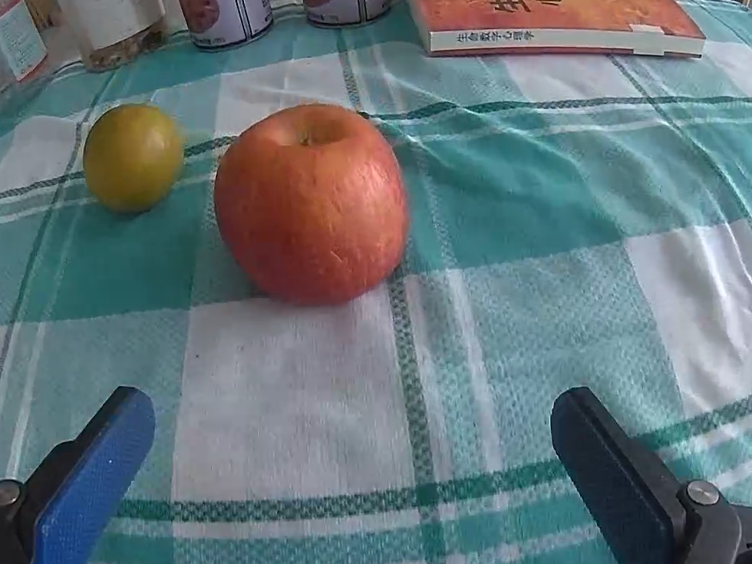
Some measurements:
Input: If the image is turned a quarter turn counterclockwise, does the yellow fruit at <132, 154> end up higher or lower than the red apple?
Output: lower
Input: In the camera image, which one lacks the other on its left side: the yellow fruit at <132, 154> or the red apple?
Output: the yellow fruit
